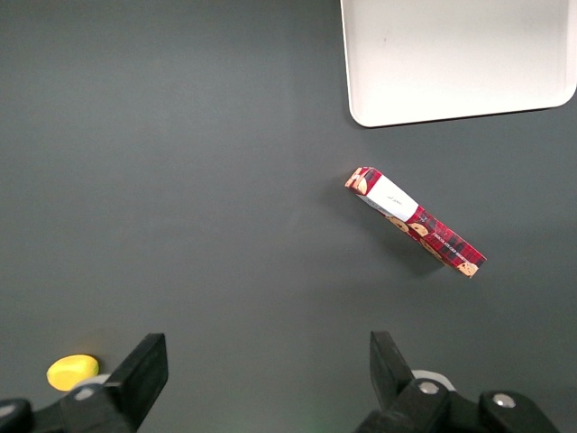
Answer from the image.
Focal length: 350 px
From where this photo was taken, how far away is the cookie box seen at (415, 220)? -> 521 millimeters
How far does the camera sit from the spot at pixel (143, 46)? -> 548 millimeters
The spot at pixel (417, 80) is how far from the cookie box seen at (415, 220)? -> 232 millimeters
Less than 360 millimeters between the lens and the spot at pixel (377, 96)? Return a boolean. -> false
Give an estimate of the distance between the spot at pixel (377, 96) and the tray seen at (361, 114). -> 38 millimeters
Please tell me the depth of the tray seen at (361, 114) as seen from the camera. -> 571 millimeters
